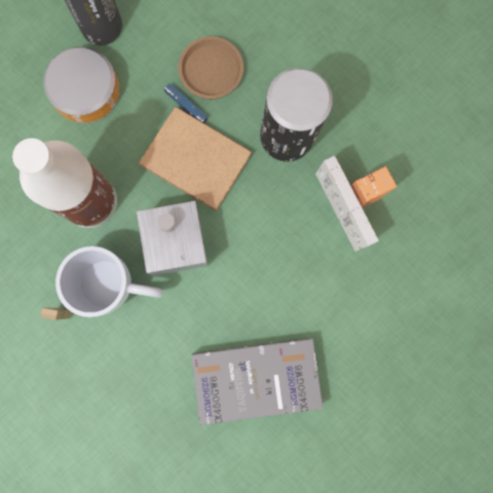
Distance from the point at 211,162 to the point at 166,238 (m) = 0.12 m
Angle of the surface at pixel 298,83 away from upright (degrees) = 90 degrees
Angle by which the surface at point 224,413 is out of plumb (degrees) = 90 degrees
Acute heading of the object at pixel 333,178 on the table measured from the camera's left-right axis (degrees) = 64 degrees
